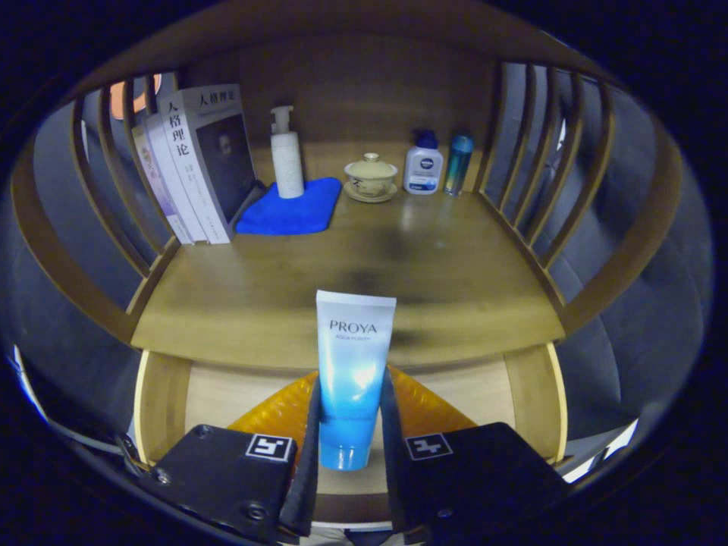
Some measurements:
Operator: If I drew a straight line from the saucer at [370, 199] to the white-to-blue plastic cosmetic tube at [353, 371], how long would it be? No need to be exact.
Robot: 0.30 m
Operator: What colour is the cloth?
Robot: Bright blue
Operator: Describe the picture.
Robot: A gripper holds a tube over an open drawer, in front of a wooden worktop with books, a cloth, bottles and a lidded cup.
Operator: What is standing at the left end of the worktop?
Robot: It is a small group of upright books.
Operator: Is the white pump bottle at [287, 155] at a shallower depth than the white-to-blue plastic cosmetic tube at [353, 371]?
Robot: no
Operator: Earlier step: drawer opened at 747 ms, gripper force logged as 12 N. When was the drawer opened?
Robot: At 747 ms
